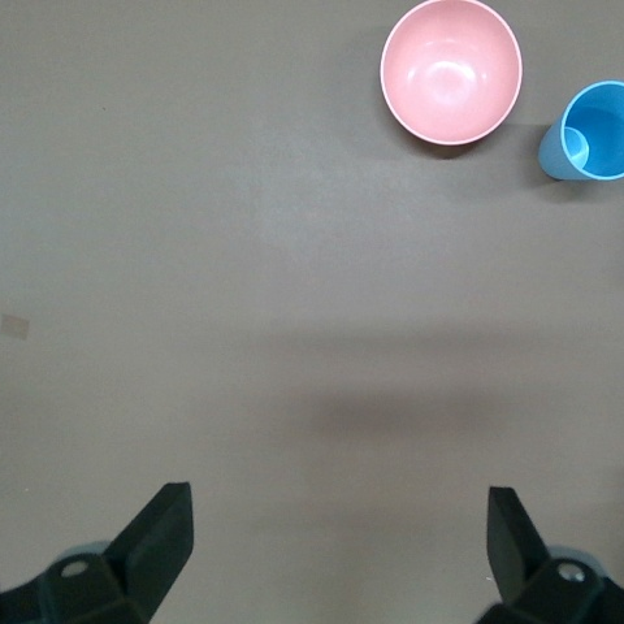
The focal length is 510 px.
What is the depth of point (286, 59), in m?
0.526
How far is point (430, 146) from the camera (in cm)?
54.0
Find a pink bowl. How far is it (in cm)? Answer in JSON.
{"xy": [450, 64], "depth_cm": 51.4}
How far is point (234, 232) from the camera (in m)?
0.549
